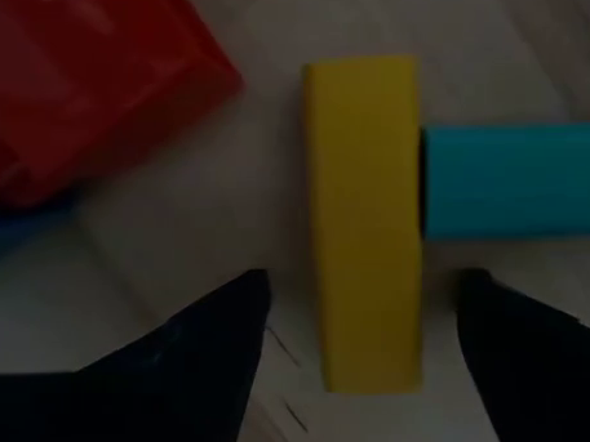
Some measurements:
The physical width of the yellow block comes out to 0.02 meters.
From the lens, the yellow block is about 0.07 meters away.
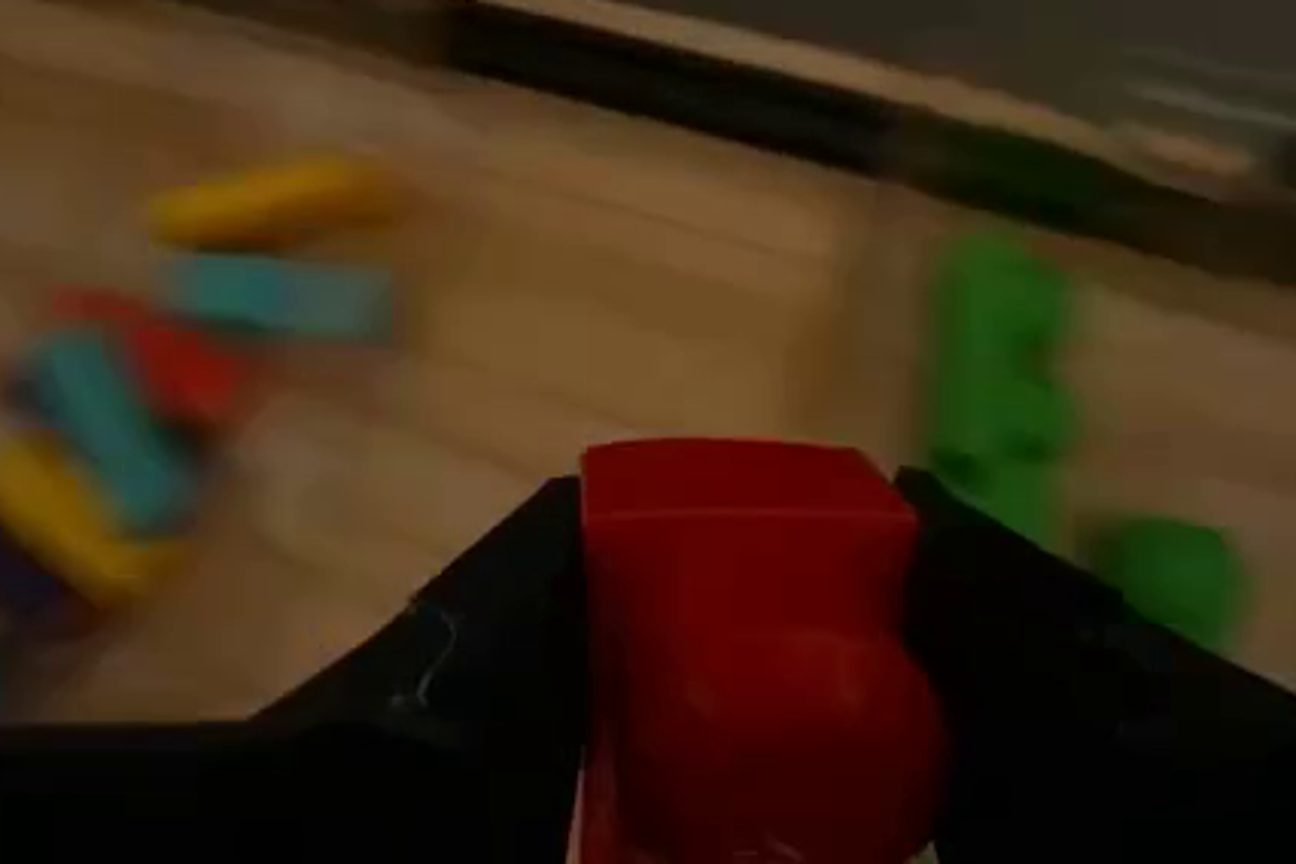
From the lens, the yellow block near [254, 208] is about 0.33 meters away.
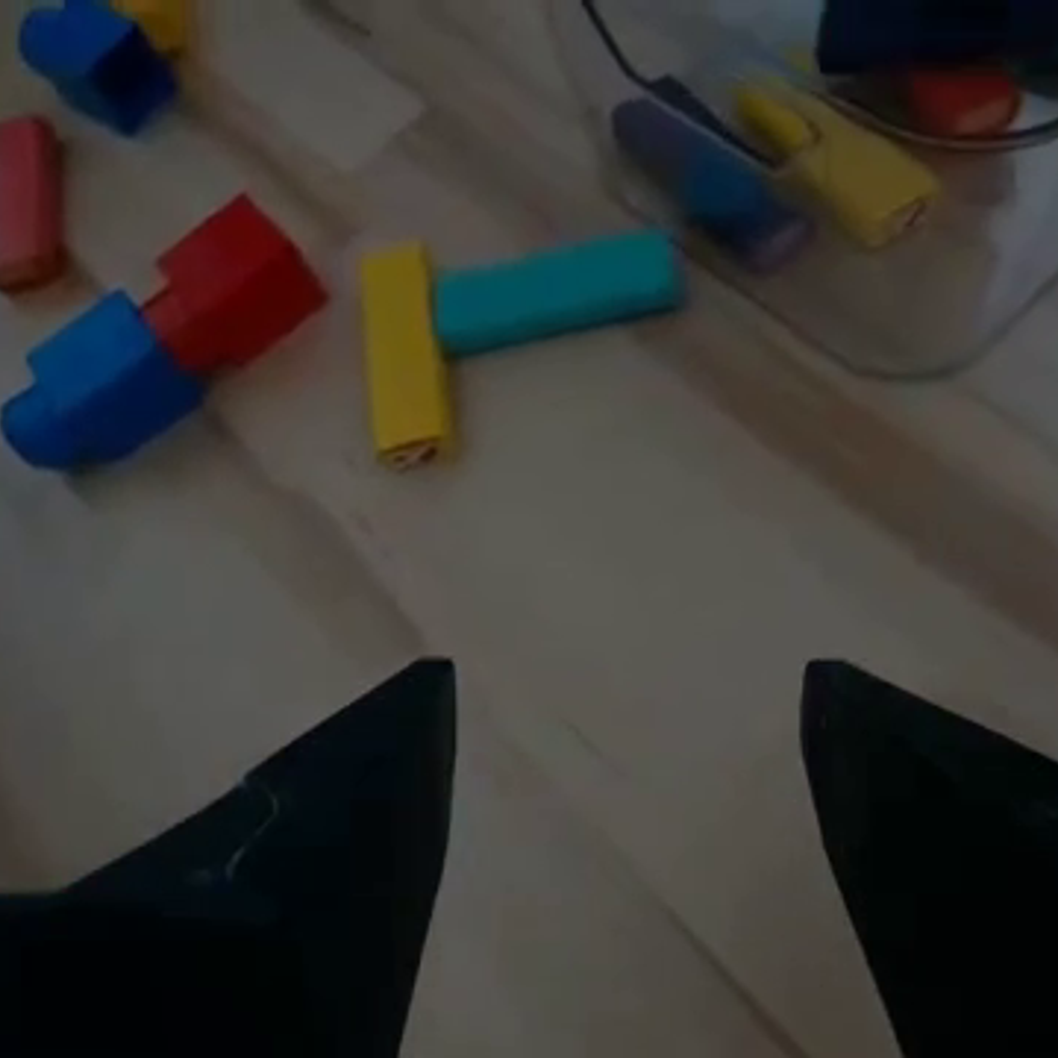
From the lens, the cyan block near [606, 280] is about 0.29 meters away.
